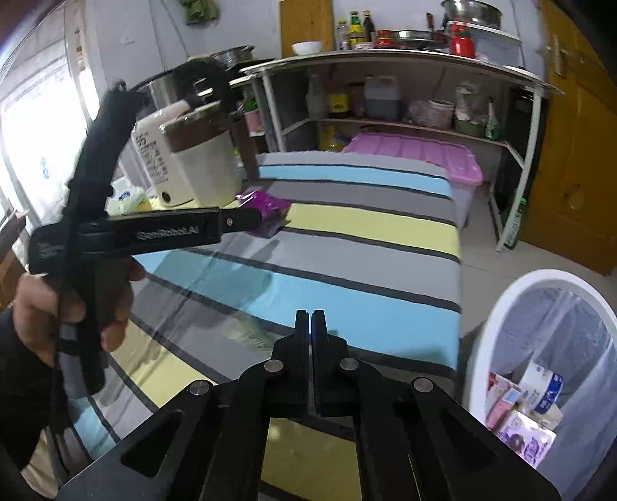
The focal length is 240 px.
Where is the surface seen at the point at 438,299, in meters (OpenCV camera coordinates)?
(0.098, 0.030, 0.156)

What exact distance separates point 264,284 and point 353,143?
35.33 inches

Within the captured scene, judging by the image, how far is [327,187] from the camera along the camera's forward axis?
0.290 metres

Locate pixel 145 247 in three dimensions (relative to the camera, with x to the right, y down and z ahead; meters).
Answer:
(-0.080, -0.006, 0.098)

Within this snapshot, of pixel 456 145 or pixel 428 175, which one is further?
pixel 456 145

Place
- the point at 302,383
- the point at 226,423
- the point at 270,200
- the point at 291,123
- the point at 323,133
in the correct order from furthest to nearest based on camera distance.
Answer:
the point at 323,133 > the point at 291,123 > the point at 270,200 > the point at 302,383 > the point at 226,423

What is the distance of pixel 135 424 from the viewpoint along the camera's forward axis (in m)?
0.111

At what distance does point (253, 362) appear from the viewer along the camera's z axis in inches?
5.78

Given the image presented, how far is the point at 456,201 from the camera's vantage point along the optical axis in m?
0.687

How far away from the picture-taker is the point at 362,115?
0.969m

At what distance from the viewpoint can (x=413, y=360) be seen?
0.129 meters

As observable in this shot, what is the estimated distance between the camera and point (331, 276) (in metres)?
0.189

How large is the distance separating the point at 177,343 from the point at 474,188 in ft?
2.845

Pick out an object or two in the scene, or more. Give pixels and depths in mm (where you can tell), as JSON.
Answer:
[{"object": "cartons", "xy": [528, 408]}, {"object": "white bin", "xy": [499, 320], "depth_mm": 124}, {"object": "blurred pale green wrapper", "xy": [246, 333], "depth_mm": 163}]

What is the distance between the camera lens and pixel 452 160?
698mm

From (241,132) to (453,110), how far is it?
1.012 m

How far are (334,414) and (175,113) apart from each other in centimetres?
37.7

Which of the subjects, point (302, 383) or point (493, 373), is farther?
point (493, 373)
